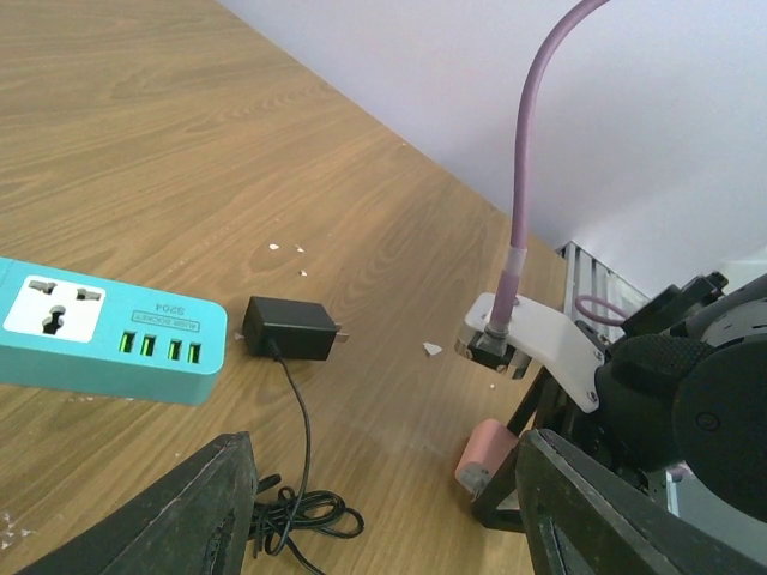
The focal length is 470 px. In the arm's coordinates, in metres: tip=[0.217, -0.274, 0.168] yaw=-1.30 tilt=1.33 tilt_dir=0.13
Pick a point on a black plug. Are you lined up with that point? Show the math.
Black plug: pixel (290, 328)
Where the gripper would land, going straight down: below the picture
Gap right in the picture ≈ 0.005 m
Gap up in the picture ≈ 0.145 m
Picture right, in the arm's axes = (cos(yaw), sin(yaw)) = (cos(-1.30), sin(-1.30)) = (0.267, -0.964)
Picture up, in the arm's axes = (-sin(yaw), cos(yaw)) = (0.964, 0.267)
Move = gap right × picture right + gap up × picture up = 0.005 × (0.267, -0.964) + 0.145 × (0.964, 0.267) = (0.141, 0.034) m
Goal = tip + move = (0.217, -0.274) + (0.141, 0.034) = (0.358, -0.240) m
Distance to move = √(0.141² + 0.034²) = 0.145 m
Lined up (within 0.02 m)? 0.145 ≥ 0.02, so no
